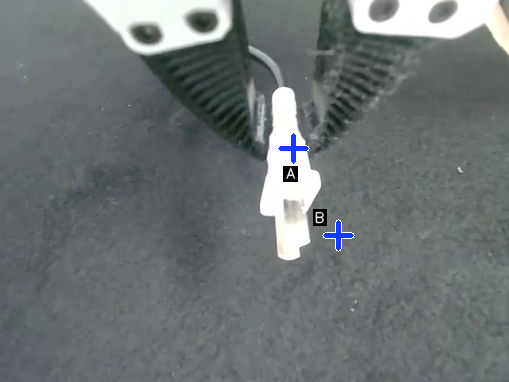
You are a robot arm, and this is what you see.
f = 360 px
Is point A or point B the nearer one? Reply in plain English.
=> The closer one is point A.
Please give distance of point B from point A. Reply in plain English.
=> approx 5.5 cm
